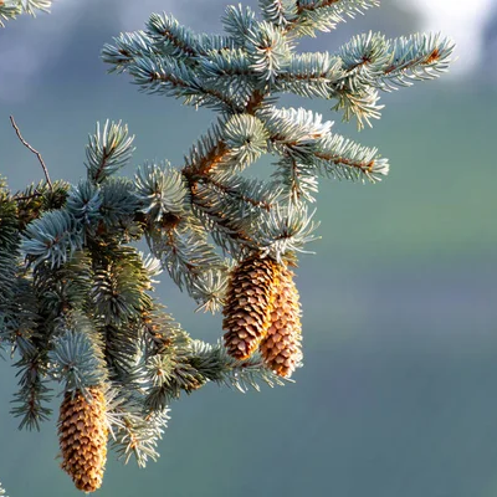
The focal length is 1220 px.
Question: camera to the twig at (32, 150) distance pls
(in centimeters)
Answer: 90.7 cm.

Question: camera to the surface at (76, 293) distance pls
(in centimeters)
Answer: 87.4 cm.

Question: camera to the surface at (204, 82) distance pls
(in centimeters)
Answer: 85.0 cm.

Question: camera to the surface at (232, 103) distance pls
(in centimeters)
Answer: 86.8 cm.

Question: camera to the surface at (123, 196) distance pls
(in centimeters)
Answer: 84.5 cm.

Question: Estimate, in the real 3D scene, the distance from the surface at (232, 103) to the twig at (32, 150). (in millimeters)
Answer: 160 mm.

